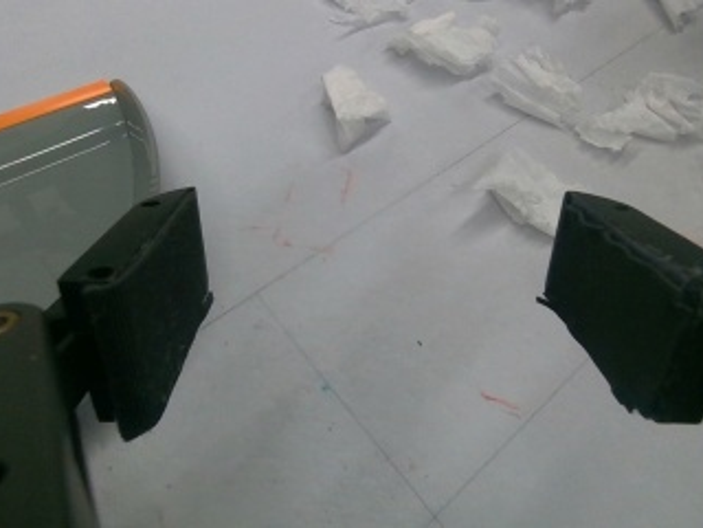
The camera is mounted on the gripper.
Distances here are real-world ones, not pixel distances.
Operator: How far is the spot at (x=603, y=95) to the spot at (x=444, y=49)? Tell me briefly.
Robot: I'd say 8.3 cm.
Operator: I want to know how far the spot at (x=603, y=95) is from the camera. Tell me briefly.
Robot: It's roughly 23.8 cm from the lens.
Operator: What's the z-distance of the spot at (x=23, y=377) from the camera? Tell me briefly.
Robot: About 6.1 cm from the camera.
Operator: Going by depth from the camera, is the spot at (x=154, y=60) the nearer one relative to the spot at (x=56, y=185)? (yes/no)
Robot: no
